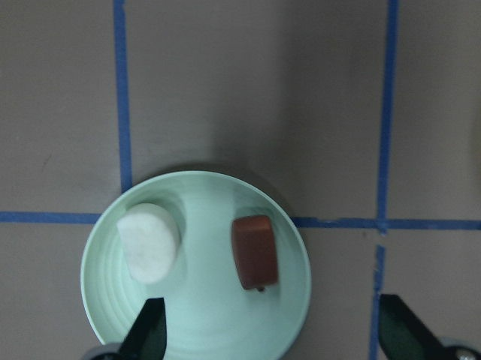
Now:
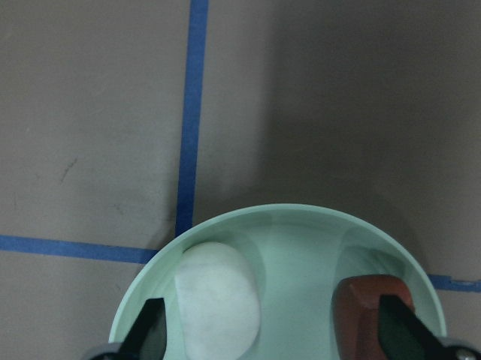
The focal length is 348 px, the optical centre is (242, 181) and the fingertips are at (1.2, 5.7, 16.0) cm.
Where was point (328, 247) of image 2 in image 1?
[226, 204]
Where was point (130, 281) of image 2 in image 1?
[90, 230]
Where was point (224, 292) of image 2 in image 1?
[149, 229]
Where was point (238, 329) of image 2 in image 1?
[161, 254]
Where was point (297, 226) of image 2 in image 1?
[202, 191]
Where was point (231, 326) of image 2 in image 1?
[156, 252]
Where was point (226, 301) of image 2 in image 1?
[151, 236]
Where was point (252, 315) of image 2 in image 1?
[169, 244]
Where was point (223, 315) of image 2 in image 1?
[150, 245]
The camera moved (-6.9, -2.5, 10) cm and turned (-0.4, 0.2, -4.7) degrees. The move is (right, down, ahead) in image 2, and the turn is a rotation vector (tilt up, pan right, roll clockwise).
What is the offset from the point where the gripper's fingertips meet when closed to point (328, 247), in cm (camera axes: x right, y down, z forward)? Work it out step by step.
In image 1: (226, 204)
Lens distortion: small
Without the rotation = (226, 204) rotated by (0.4, -0.2, 4.7) degrees = (223, 200)
Shift in x = 223 - 328 = -105 px
Pixels from centre = 223 - 242 = -19 px
Depth = (focal length * move right - pixels from centre * move ahead) / shift = (348 * (-6.9) - (-19) * 10) / (-105) = (-2401.2 - (-190)) / (-105) = -2211.2 / (-105) = 21.1 cm
Right of the camera = (x - centre x) * depth / focal length = (328 - 242) * 21.1 / 348 = 5.2 cm
Down from the camera = (y - centre y) * depth / focal length = (247 - 181) * 21.1 / 348 = 4.0 cm
Offset = (right, down, depth) - fingertips = (5.2, 4.0, 21.1) - (1.2, 5.7, 16.0) = (4.0, -1.7, 5.1) cm
Between the fingers? no
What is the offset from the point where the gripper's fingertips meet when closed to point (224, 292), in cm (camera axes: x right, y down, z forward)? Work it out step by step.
In image 1: (149, 229)
Lens distortion: small
Without the rotation = (149, 229) rotated by (0.4, -0.2, 4.7) degrees = (144, 219)
Shift in x = 144 - 224 = -80 px
Pixels from centre = 144 - 242 = -98 px
Depth = (focal length * move right - pixels from centre * move ahead) / shift = (348 * (-6.9) - (-98) * 10) / (-80) = (-2401.2 - (-980)) / (-80) = -1421.2 / (-80) = 17.8 cm
Right of the camera = (x - centre x) * depth / focal length = (224 - 242) * 17.8 / 348 = -0.9 cm
Down from the camera = (y - centre y) * depth / focal length = (292 - 181) * 17.8 / 348 = 5.7 cm
Offset = (right, down, depth) - fingertips = (-0.9, 5.7, 17.8) - (1.2, 5.7, 16.0) = (-2.1, 0.0, 1.8) cm
Between the fingers? no
